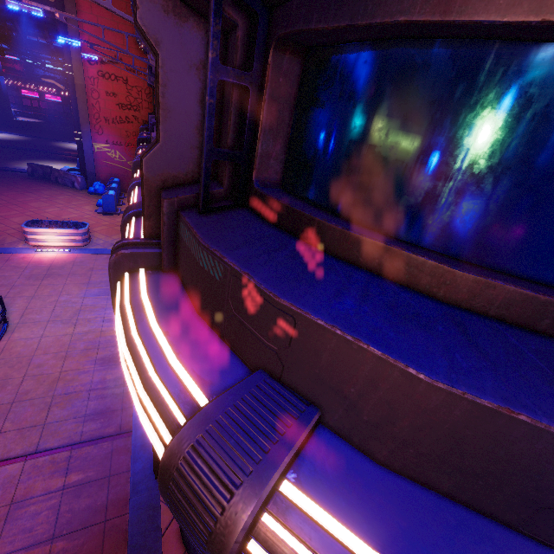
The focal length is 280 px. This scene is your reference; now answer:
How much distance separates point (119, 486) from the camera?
505 centimetres

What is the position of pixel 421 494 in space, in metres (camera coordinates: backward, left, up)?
(-1.42, -0.74, -1.12)

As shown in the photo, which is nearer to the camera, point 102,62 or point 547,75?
point 547,75

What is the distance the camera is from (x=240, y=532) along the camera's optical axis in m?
1.18

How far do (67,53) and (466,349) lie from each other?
25.4 meters

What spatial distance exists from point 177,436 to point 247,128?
2.20m

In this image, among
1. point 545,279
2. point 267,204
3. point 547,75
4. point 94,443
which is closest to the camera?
point 547,75

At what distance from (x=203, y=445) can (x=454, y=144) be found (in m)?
2.04

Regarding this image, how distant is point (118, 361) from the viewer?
7410 millimetres

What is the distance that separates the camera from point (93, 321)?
27.9 ft

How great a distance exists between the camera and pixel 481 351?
1346 mm

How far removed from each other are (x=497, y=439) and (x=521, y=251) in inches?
38.4

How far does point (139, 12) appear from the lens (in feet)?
6.88

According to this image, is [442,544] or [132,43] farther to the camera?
[132,43]

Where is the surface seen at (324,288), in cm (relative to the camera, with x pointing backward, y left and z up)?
(-163, -28, -7)

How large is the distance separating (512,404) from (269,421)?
1116mm

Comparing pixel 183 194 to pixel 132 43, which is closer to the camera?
pixel 183 194

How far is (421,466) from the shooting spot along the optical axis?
141cm

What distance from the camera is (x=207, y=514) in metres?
1.26

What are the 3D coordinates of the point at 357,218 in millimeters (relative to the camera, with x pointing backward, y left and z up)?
(-1914, -559, 404)

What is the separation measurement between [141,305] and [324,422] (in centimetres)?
170

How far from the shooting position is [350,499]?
1.34m

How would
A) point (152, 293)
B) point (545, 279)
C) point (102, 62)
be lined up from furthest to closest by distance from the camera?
point (102, 62), point (152, 293), point (545, 279)
